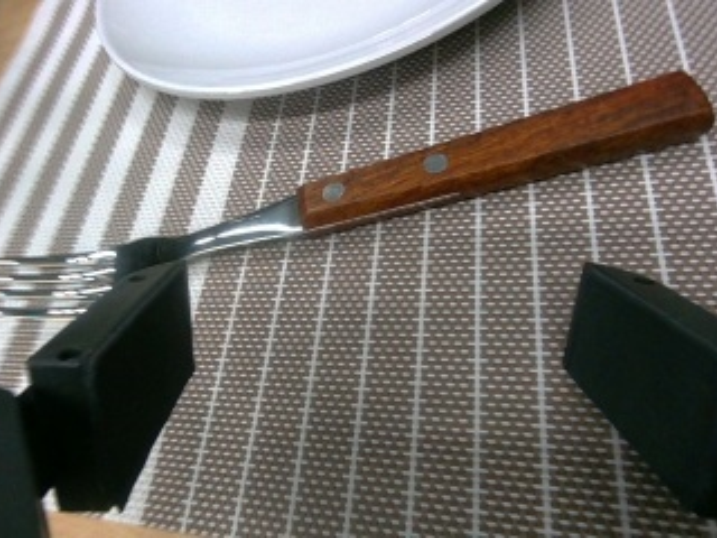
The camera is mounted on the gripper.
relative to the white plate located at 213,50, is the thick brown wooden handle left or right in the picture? right
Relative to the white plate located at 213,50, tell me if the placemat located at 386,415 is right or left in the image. right
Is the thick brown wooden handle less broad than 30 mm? Yes
